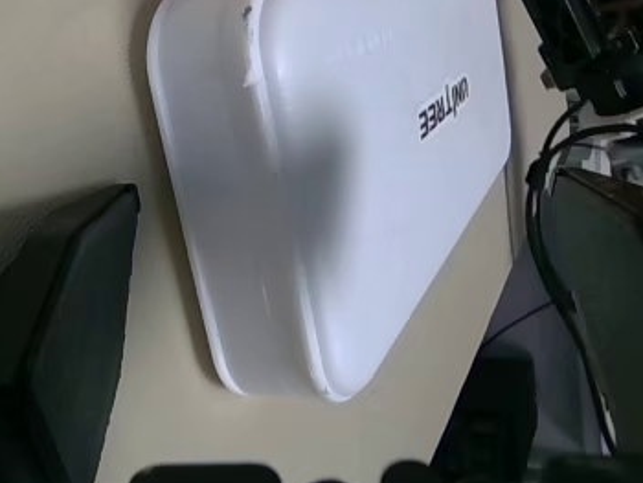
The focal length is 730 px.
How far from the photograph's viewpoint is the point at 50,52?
117 millimetres

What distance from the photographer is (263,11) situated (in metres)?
0.124

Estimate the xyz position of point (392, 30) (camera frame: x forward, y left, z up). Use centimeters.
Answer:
(17.7, -1.8, 5.3)

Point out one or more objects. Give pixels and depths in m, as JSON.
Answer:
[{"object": "case", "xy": [338, 175], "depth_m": 0.149}]

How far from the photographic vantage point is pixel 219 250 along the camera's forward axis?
141mm

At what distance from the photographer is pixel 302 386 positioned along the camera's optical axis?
14.6 cm

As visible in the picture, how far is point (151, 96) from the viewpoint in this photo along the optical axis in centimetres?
14.1

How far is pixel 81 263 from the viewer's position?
97mm

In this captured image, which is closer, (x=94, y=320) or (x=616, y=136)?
(x=94, y=320)

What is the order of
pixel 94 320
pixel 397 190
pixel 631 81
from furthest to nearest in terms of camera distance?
pixel 631 81
pixel 397 190
pixel 94 320

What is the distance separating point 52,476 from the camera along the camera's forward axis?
0.285 ft

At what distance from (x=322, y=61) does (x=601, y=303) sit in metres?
0.069

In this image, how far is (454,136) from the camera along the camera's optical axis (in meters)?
0.226

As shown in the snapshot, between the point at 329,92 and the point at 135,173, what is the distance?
0.136 feet

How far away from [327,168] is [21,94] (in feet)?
0.194

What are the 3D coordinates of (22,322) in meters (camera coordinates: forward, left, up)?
(0.085, 0.035, -0.009)

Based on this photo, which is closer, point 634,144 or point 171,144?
point 171,144

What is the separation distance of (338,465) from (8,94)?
0.500 feet
